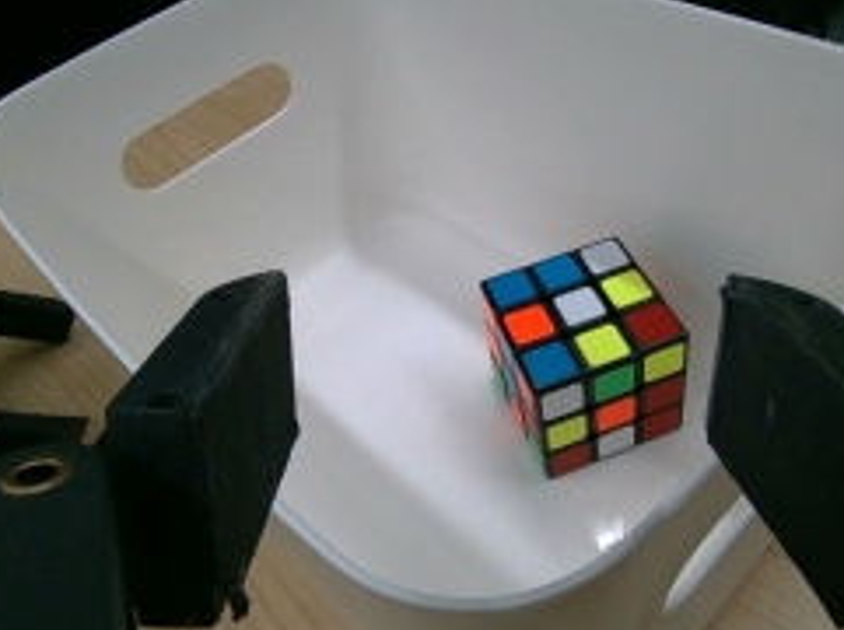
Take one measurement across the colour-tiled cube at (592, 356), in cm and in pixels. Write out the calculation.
Real size: about 7.5 cm
Edges: (554, 256), (627, 446)
Size in pixels = sqrt((627 - 554)^2 + (446 - 256)^2) = 204 px
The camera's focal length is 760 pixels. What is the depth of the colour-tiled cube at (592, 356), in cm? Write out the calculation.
Depth = focal length * real size / size in pixels = 760 * 7.5 / 204 = 27.9 cm
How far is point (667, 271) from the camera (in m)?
0.296
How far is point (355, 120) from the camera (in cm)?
36.2
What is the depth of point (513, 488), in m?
0.289
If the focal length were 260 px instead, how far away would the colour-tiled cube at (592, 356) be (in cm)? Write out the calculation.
Depth = focal length * real size / size in pixels = 260 * 7.5 / 204 = 9.6 cm
